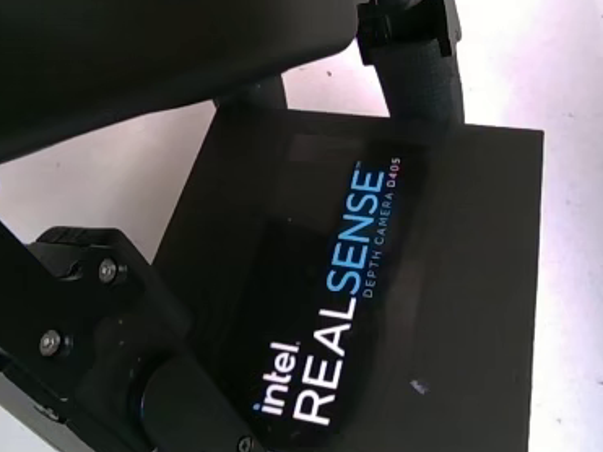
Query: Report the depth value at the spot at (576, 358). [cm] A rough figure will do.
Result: 24cm
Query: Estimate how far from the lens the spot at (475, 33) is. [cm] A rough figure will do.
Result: 31cm
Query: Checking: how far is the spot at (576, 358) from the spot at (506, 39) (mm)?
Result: 156mm
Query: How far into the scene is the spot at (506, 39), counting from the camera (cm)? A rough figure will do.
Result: 31cm
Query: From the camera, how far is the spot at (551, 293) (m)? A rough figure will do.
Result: 0.25m
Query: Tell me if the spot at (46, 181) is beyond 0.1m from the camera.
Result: yes
